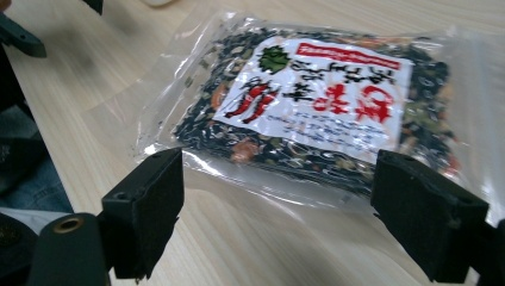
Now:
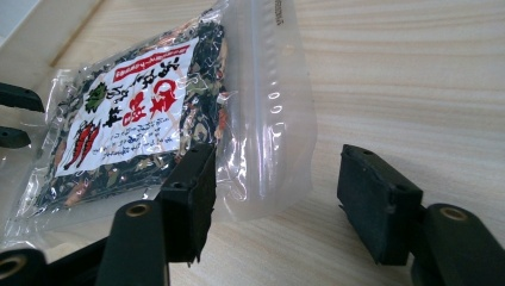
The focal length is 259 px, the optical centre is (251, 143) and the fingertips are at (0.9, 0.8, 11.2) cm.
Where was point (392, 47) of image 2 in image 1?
out of view
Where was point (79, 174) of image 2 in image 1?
[247, 132]
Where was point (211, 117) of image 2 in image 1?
[437, 155]
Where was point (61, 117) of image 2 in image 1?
[214, 55]
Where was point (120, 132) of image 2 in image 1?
[311, 115]
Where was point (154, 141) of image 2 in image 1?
[361, 147]
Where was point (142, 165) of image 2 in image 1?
[341, 164]
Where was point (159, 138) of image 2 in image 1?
[369, 148]
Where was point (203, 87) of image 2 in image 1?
[424, 119]
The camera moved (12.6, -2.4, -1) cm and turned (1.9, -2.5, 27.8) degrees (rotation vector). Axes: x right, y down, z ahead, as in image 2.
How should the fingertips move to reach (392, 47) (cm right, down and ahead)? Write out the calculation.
Match in image 1: out of view, so can't triangulate
Estimated depth ≈ 13.5 cm
Right of the camera = (x − centre x) × depth / focal length = (392 − 251) × 13.5 / 259 = 7.3 cm
Down from the camera = (y − centre y) × depth / focal length = (47 − 143) × 13.5 / 259 = -5.0 cm
From the fingertips = (right, down, depth) − fingertips = (7.3, -5.0, 13.5) − (0.9, 0.8, 11.2) = (6.4, -5.8, 2.3) cm
Between the fingers? no
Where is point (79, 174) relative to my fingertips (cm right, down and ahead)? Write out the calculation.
Match in image 1: (247, 132)
Lens distortion: small
Without the rotation = (247, 132) rotated by (-1.9, 2.5, -27.8) degrees = (255, 141)
Shift in x = 255 − 79 = 176 px
Pixels from centre = 255 − 251 = 4 px
Depth = (focal length × move right − pixels from centre × move ahead) / shift = (259 × 12.6 − 4 × (-1)) / 176 = (3263.4 − (-4)) / 176 = 3267.4 / 176 = 18.6 cm
Right of the camera = (x − centre x) × depth / focal length = (79 − 251) × 18.6 / 259 = -12.4 cm
Down from the camera = (y − centre y) × depth / focal length = (174 − 143) × 18.6 / 259 = 2.2 cm
From the fingertips = (right, down, depth) − fingertips = (-12.4, 2.2, 18.6) − (0.9, 0.8, 11.2) = (-13.3, 1.4, 7.4) cm
Between the fingers? no
